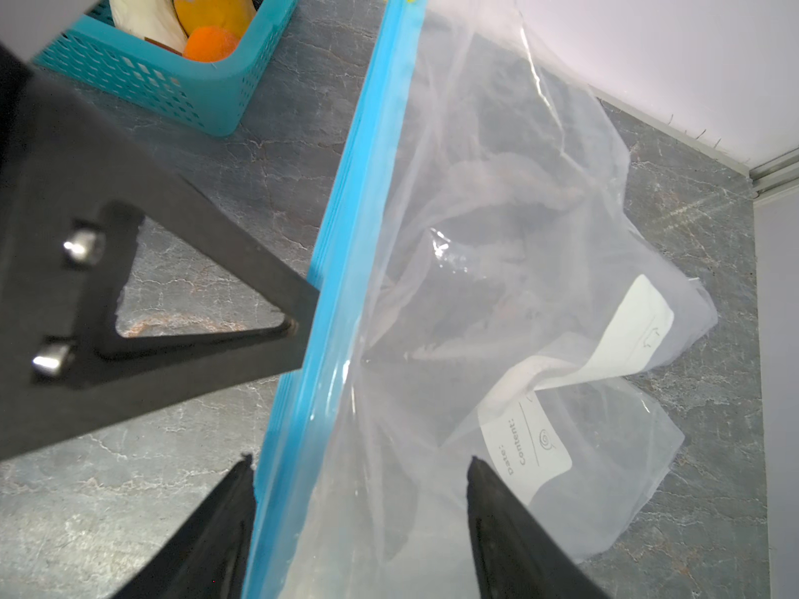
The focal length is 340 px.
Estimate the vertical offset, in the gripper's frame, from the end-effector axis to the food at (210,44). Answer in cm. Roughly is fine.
up: 13
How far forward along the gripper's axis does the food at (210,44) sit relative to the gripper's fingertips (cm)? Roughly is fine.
23
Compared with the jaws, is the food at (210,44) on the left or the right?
left
